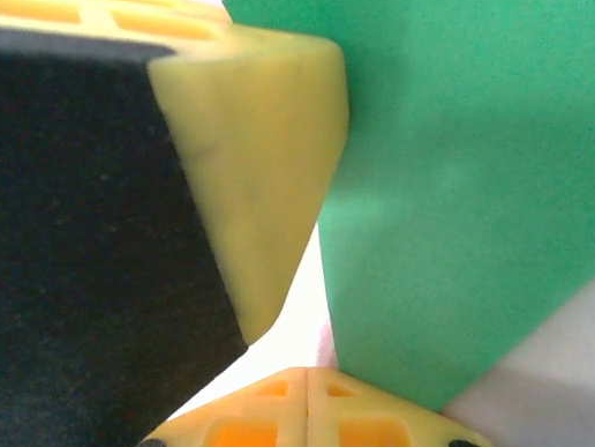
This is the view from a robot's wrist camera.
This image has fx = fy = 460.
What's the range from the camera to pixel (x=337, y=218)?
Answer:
8.2 cm
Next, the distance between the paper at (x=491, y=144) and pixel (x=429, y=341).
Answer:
3.3 cm
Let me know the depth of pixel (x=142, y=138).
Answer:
4.0 cm
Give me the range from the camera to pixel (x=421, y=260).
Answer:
7.0 cm
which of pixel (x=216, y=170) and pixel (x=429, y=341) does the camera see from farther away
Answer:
pixel (x=429, y=341)
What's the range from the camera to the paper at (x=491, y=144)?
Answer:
5.8 cm
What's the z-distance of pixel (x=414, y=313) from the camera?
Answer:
7.4 cm
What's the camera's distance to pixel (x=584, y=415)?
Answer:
5.6 cm
